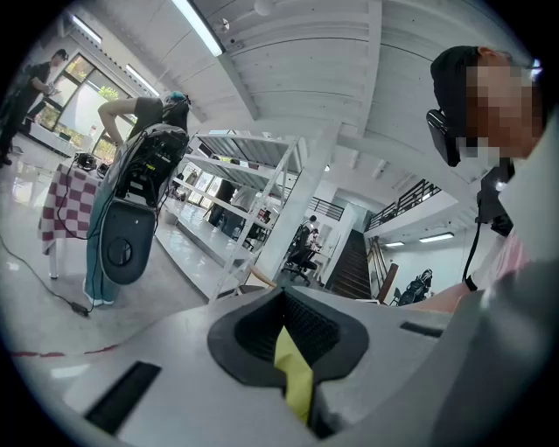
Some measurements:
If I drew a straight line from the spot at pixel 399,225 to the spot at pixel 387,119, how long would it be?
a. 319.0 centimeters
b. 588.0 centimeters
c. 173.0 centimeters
a
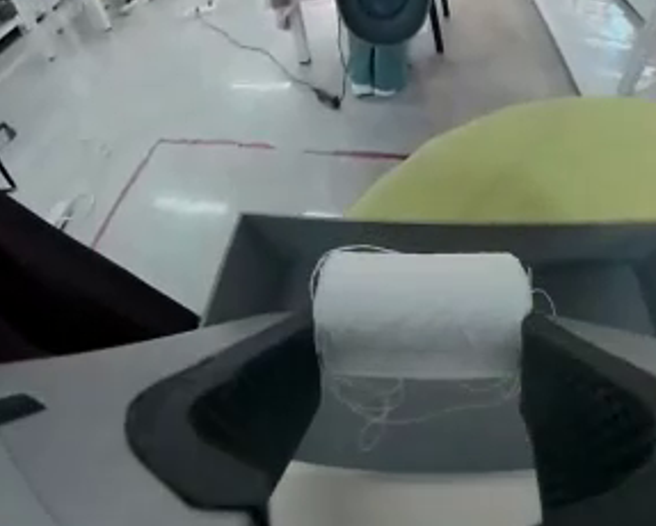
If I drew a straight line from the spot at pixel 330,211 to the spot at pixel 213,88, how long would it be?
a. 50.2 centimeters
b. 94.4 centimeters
b
